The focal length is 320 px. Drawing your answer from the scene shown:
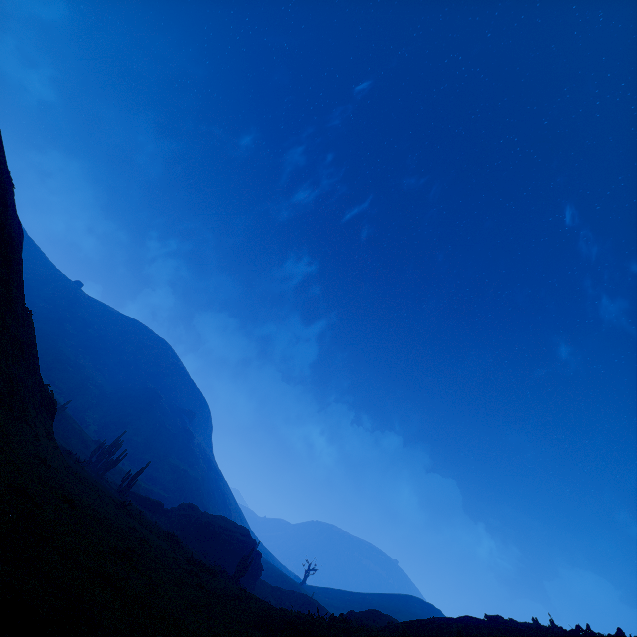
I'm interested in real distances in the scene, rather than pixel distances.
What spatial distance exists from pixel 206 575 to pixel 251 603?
15.4 feet

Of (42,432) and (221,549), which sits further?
(221,549)

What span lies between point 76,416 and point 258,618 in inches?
2905

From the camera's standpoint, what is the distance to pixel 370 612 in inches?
1054

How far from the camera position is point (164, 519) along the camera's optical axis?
133 ft

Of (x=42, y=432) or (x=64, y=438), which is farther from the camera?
(x=64, y=438)

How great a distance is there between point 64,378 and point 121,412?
1472 centimetres

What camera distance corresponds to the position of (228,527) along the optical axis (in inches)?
1662

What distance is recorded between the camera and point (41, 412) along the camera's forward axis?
55.8ft

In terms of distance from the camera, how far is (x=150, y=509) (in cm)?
3972

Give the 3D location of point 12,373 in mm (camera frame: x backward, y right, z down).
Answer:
(-13516, -12988, 2344)

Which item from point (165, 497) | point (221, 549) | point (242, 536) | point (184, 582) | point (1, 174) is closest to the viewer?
point (184, 582)

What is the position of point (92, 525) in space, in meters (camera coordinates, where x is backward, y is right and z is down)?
(-9.52, -6.77, 6.18)

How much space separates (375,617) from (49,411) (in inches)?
1118

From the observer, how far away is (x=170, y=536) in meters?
22.9

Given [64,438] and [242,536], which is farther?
[64,438]

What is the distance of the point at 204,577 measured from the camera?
592 inches

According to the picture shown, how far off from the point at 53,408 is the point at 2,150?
48.4 ft

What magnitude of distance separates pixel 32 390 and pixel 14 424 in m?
5.45

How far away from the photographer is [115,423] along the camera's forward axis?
244 feet

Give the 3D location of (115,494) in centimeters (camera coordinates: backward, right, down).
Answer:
(-2891, -1838, 1594)

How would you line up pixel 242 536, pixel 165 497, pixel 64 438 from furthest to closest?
1. pixel 165 497
2. pixel 64 438
3. pixel 242 536

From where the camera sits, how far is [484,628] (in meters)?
11.6
